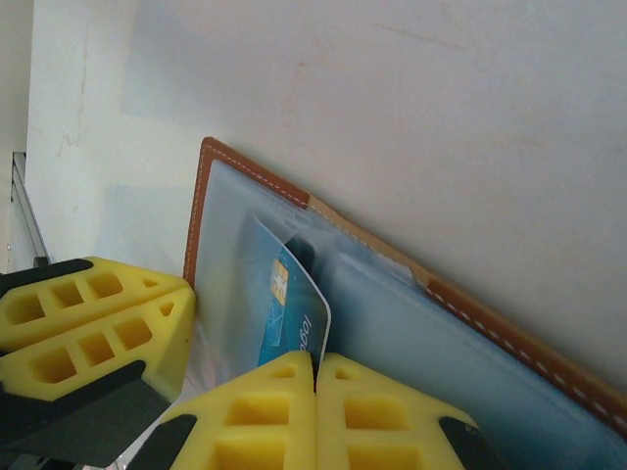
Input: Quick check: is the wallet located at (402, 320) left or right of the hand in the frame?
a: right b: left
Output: a
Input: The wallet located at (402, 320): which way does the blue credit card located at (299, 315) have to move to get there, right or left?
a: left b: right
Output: b
